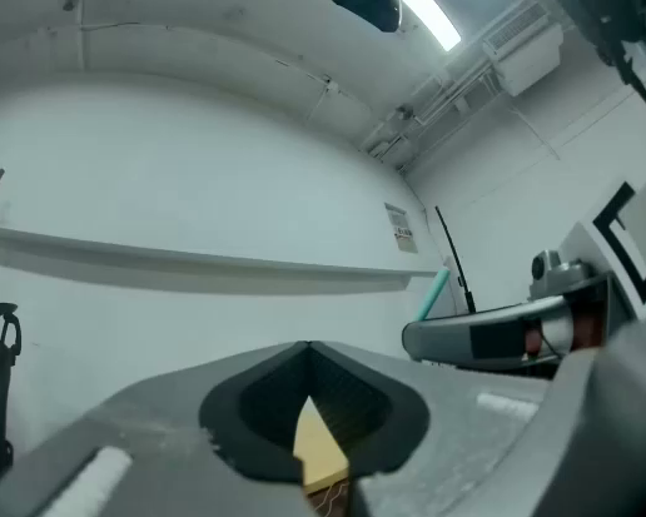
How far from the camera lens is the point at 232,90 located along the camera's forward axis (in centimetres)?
122.7

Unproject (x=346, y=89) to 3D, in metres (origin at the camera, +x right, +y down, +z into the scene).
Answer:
(0.266, -1.594, 1.406)

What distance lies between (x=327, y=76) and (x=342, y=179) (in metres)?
0.95

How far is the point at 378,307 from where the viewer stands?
1.56 meters

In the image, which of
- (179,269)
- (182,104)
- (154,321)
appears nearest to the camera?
(154,321)

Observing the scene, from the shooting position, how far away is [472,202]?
186.6 centimetres

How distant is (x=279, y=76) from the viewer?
1218 millimetres

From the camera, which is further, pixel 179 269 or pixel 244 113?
pixel 244 113

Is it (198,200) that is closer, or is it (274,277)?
(198,200)

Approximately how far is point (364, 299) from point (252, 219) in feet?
3.43

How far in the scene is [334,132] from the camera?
1.89 meters

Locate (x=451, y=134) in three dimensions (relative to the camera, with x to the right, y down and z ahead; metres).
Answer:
(1.722, -1.559, 1.952)

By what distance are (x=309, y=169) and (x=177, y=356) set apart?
4.904 ft

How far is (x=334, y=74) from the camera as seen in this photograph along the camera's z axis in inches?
49.21

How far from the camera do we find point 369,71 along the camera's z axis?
1.26 m

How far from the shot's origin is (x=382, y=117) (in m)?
1.75

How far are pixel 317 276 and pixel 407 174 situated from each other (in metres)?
2.36
